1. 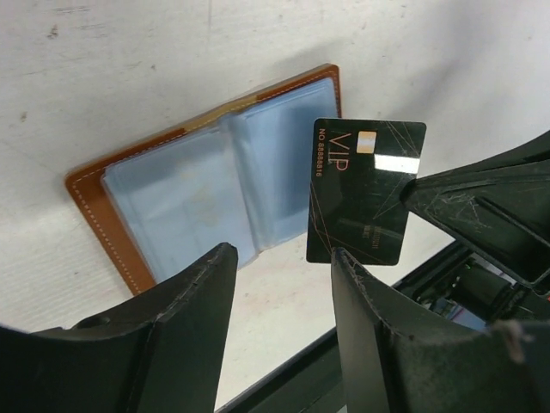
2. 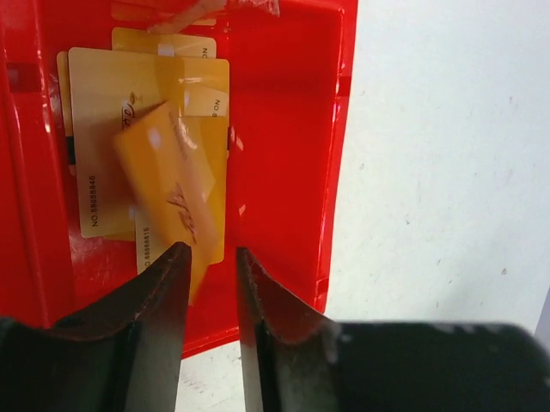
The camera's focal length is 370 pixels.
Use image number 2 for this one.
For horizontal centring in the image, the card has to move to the right.
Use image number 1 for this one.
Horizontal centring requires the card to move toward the left.
